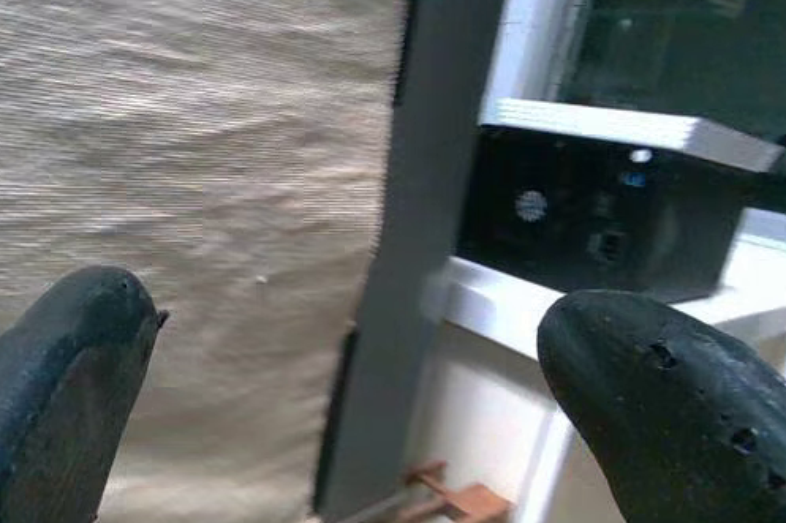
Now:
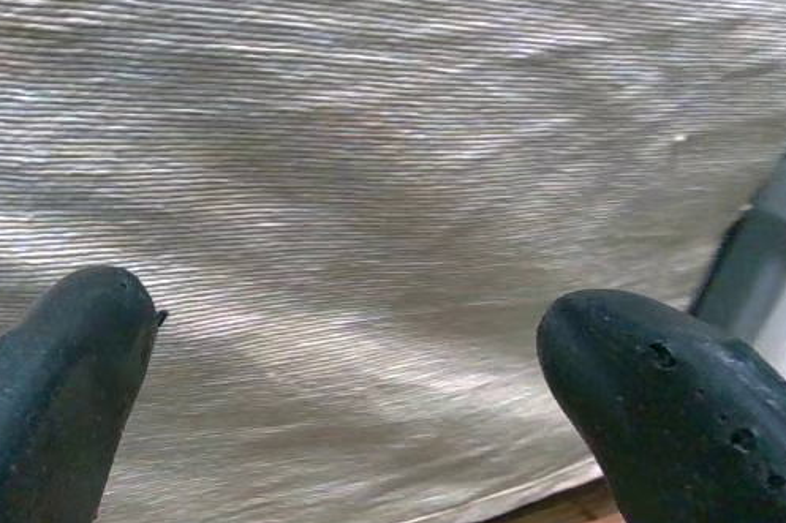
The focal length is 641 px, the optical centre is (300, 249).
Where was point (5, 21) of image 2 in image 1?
out of view
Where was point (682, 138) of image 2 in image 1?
[263, 278]
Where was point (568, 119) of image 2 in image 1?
[152, 271]
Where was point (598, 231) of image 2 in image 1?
[211, 352]
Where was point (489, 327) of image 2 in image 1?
[124, 437]
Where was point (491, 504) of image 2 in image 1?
out of view
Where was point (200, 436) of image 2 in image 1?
out of view
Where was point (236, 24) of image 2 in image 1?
out of view
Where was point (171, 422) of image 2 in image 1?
out of view
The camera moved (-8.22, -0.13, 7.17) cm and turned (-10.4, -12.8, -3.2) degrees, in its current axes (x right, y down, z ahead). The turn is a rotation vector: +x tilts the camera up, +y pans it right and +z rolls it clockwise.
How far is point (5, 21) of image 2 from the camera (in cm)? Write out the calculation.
Same point in image 1: out of view, so can't triangulate
Depth ~ 12.9 cm
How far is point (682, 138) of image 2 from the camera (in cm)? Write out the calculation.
Same point in image 1: (263, 278)
Lens distortion: small
Without the rotation = (263, 278) rotated by (10.4, 12.8, 3.2) degrees = (410, 162)
Disparity in x = 410 - 682 = -272 px
Pixels from centre = 410 - 300 = 110 px
Depth = (focal length * move right - pixels from centre * move ahead) / disparity = (641 * (-8.22) - 110 * 7.17) / (-272) = (-5269.02 - 788.7) / (-272) = -6057.72 / (-272) = 22.3 cm
